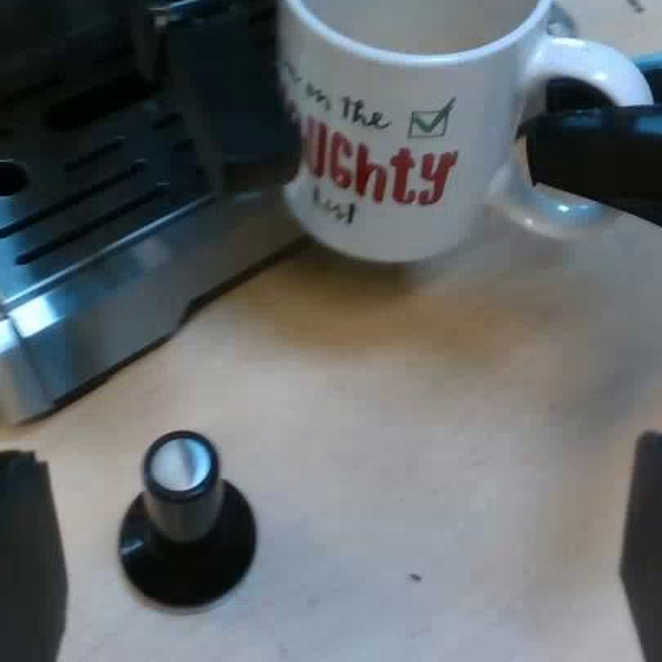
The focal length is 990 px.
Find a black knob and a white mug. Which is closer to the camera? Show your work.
Black knob: at (187, 515), depth ≈ 31.3 cm
White mug: at (414, 74), depth ≈ 27.7 cm
Compare the depths: 27.7 < 31.3
Answer: white mug
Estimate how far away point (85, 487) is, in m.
0.372
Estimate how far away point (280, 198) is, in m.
0.396
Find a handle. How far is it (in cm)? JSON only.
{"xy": [589, 74], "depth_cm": 28.7}
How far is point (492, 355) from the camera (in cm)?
41.9
